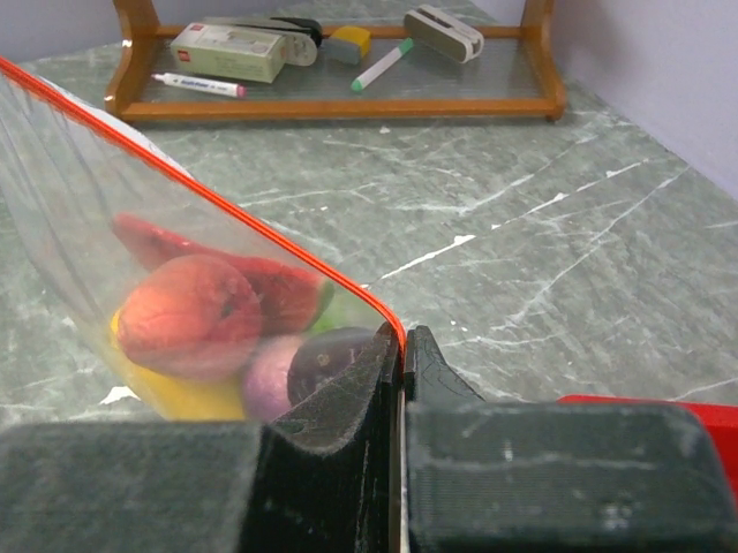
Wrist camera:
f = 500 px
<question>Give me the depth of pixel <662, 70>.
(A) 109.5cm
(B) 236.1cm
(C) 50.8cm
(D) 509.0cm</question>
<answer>C</answer>
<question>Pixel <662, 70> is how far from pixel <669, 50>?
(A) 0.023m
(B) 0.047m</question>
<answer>A</answer>
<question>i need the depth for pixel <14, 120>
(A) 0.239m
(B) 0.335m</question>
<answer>A</answer>
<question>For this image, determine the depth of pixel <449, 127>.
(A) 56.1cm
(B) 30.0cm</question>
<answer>A</answer>
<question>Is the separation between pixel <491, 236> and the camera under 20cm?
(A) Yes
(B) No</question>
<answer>B</answer>
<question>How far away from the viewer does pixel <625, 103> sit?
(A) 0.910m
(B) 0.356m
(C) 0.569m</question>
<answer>C</answer>
